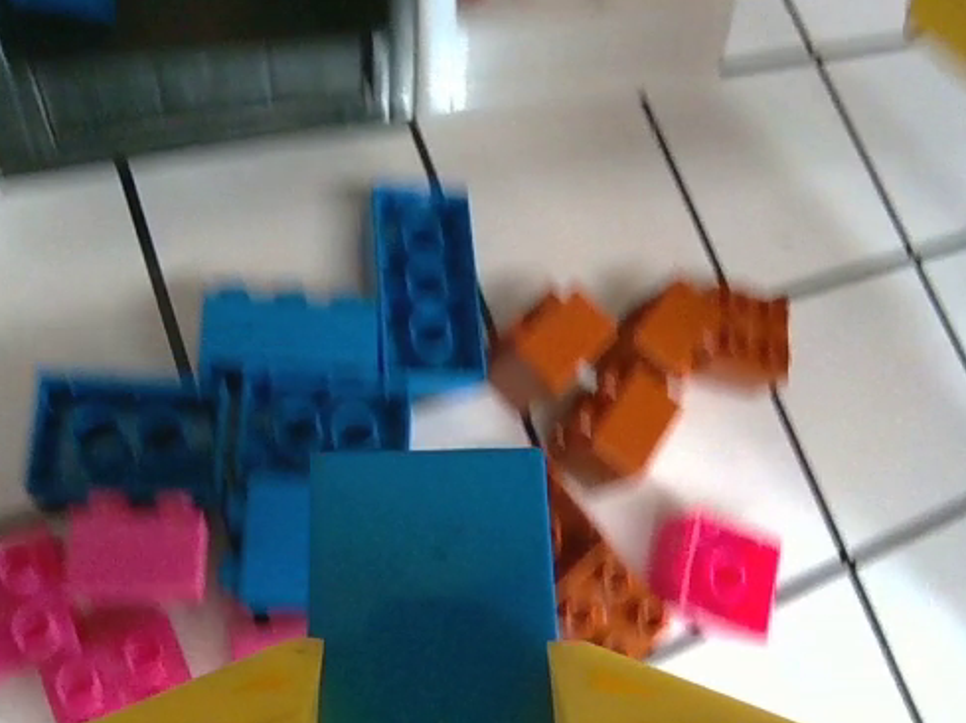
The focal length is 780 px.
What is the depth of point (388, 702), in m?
0.088
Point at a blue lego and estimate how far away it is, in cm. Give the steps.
Position in the image: (431, 611)
Edges: (309, 623), (555, 619)
Apparent size = √((555 − 309)² + (623 − 619)²) = 246 px
Actual size ≈ 2.9 cm
Distance = focal length × actual size ÷ apparent size = 780 × 2.9 ÷ 246 = 9.2 cm
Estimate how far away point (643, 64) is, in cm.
26.8
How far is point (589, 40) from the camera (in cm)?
25.5
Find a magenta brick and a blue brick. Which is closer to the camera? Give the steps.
Magenta brick: at (712, 569), depth ≈ 23.8 cm
Blue brick: at (137, 437), depth ≈ 20.2 cm
Comparison: 20.2 < 23.8
Closer to the camera: blue brick
